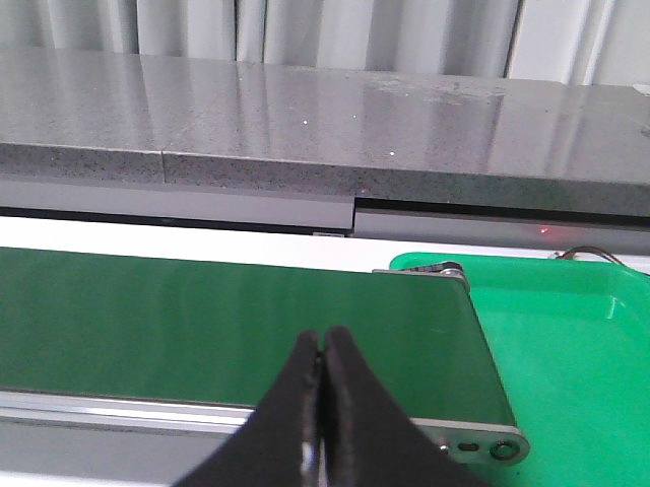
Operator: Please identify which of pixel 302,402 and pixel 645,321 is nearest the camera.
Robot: Pixel 302,402
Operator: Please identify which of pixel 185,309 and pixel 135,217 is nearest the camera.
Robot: Pixel 185,309
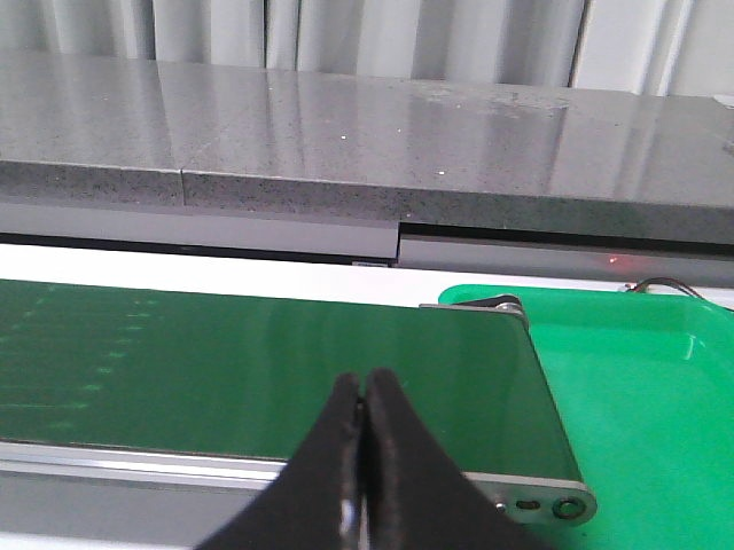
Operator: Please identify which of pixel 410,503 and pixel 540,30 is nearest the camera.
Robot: Pixel 410,503
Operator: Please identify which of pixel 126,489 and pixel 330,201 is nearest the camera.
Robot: Pixel 126,489
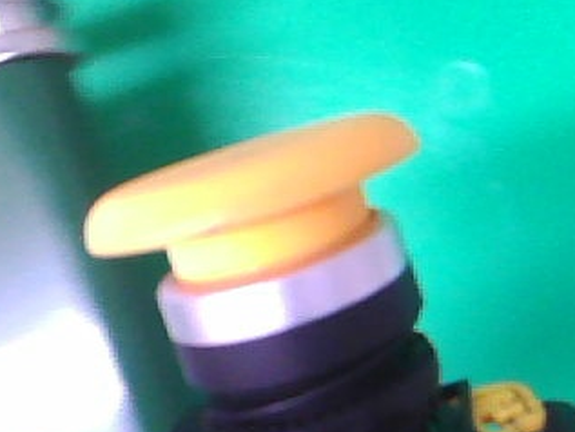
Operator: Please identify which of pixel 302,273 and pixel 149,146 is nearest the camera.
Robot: Pixel 302,273
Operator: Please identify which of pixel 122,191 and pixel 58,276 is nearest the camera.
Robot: Pixel 122,191
